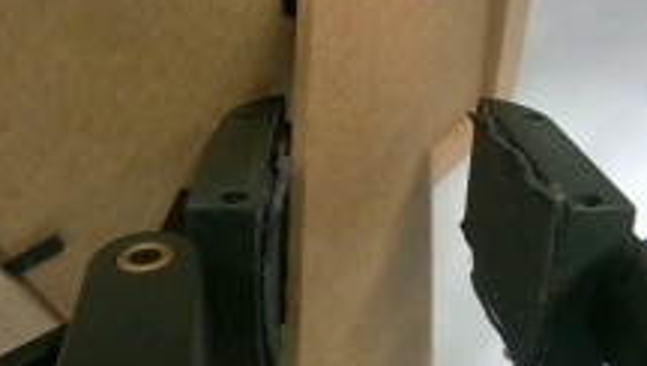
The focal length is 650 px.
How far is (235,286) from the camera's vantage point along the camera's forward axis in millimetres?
73

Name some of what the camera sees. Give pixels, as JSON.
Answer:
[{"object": "back stand", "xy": [360, 223]}]

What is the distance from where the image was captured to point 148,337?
58mm

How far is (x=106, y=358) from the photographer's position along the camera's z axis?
0.183ft

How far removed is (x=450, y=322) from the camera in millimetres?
173

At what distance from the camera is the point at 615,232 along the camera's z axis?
68 millimetres

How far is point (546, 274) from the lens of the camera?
0.070 meters

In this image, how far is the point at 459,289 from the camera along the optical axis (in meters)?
0.178

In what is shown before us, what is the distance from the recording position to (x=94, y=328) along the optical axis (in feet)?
0.192
